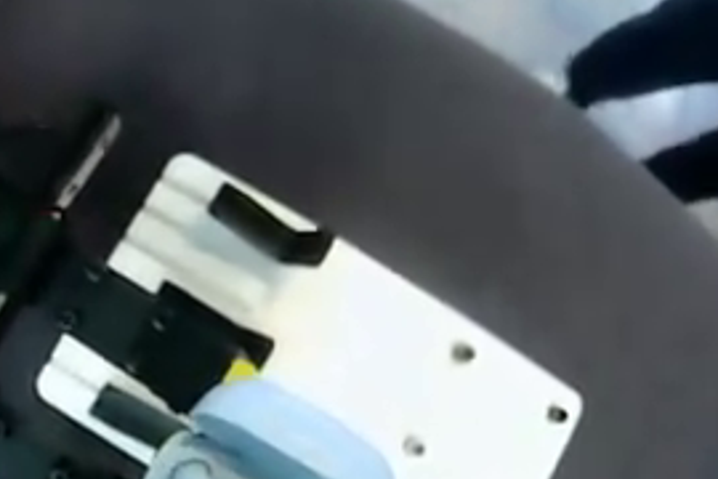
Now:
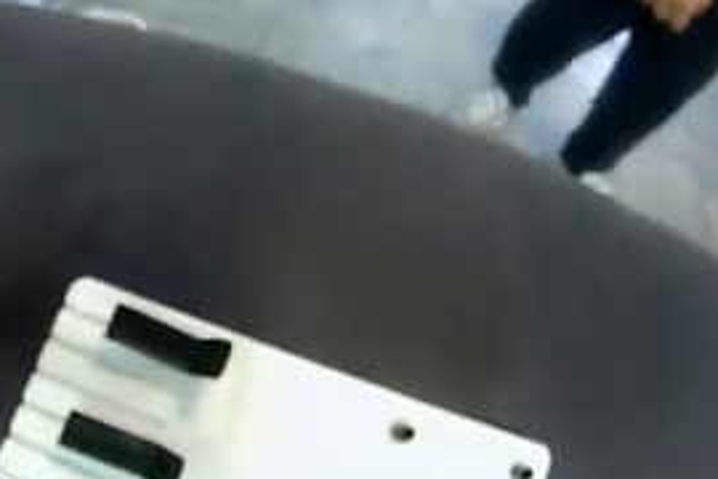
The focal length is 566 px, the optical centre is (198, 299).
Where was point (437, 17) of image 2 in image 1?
out of view
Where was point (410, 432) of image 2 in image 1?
[471, 354]
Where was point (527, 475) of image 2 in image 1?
[562, 417]
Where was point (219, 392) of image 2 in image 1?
[308, 283]
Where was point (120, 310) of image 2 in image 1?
[225, 188]
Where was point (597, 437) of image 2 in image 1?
[622, 401]
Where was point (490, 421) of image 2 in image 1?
[537, 361]
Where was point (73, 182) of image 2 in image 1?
[179, 61]
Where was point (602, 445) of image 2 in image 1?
[626, 410]
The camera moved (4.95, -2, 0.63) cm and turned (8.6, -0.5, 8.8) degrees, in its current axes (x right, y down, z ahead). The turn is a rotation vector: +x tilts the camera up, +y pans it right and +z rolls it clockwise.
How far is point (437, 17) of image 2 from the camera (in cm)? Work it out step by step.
Match in image 1: out of view, so can't triangulate
Depth by eye ≈ 122.4 cm
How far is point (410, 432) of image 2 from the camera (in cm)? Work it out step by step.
Match in image 1: (471, 354)
Lens distortion: too large to triangulate
Depth by eye ≈ 28.1 cm
